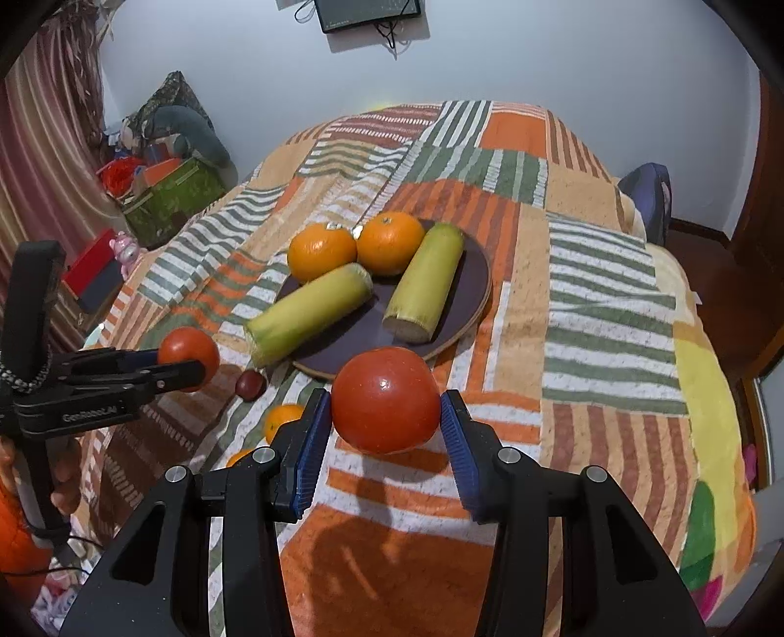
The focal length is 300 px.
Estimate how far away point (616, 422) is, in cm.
13.8
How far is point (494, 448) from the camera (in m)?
0.080
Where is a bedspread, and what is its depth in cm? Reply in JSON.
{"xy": [589, 359], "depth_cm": 18.0}
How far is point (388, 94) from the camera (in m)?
0.994
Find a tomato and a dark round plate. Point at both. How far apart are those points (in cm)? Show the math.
Tomato: pixel (385, 392), depth ≈ 10.5 cm
Dark round plate: pixel (357, 332), depth ≈ 23.6 cm
Offset across the image ≈ 2.7 cm
Depth offset = 23.6 − 10.5 = 13.1 cm
Straight-line distance = √(offset across the image² + depth offset²) = √(2.7² + 13.1²) = 13.4 cm
